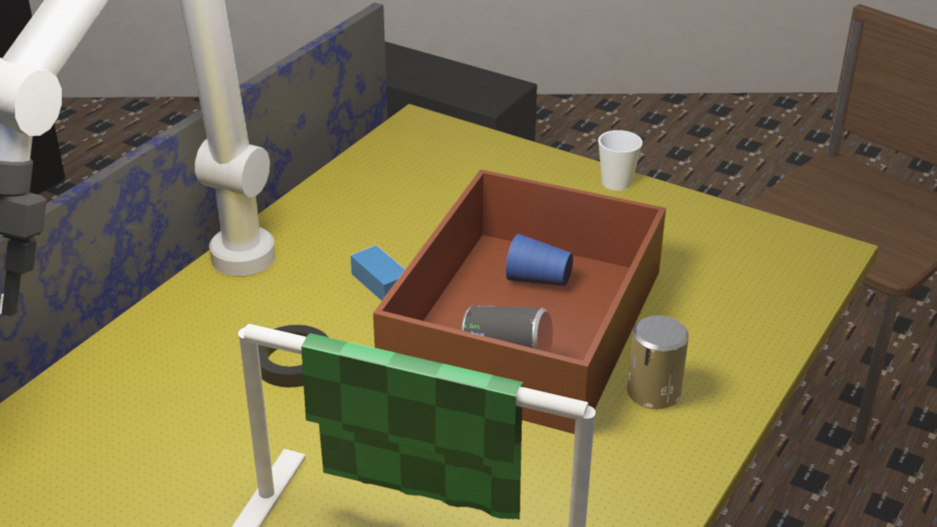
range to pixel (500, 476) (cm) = 147
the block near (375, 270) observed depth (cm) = 195
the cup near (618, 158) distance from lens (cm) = 216
